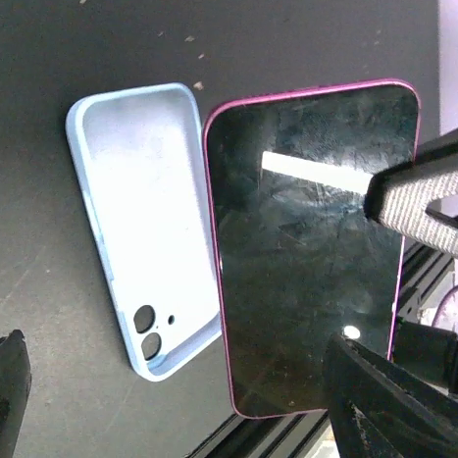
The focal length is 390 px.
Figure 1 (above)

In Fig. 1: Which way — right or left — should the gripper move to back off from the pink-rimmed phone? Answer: Left
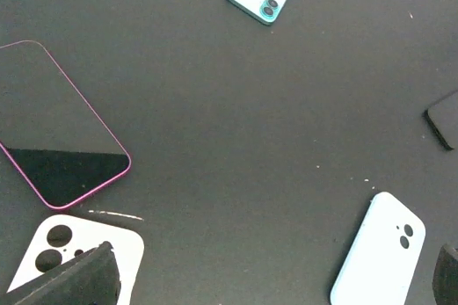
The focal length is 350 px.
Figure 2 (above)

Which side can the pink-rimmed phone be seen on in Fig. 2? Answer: Left
